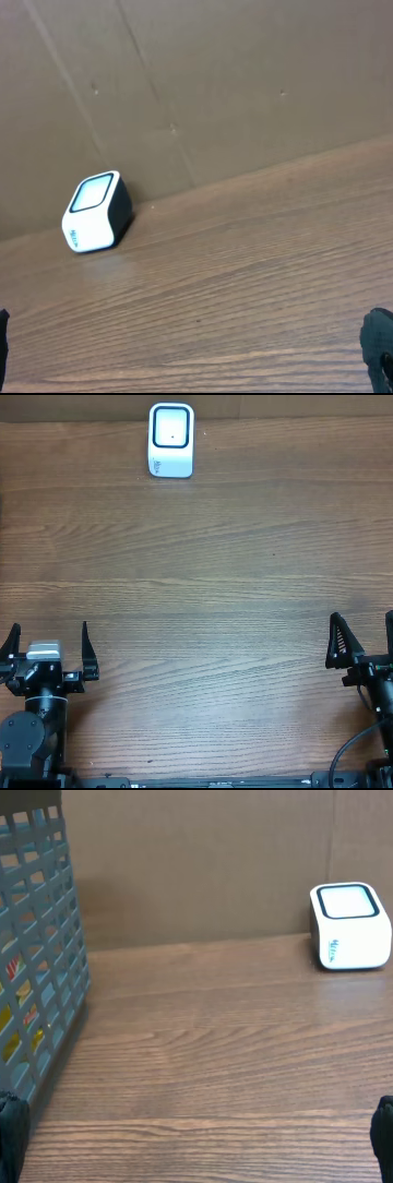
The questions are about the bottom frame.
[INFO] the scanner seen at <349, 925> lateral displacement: Right 20.0 cm.
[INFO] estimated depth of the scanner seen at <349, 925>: 45.6 cm.
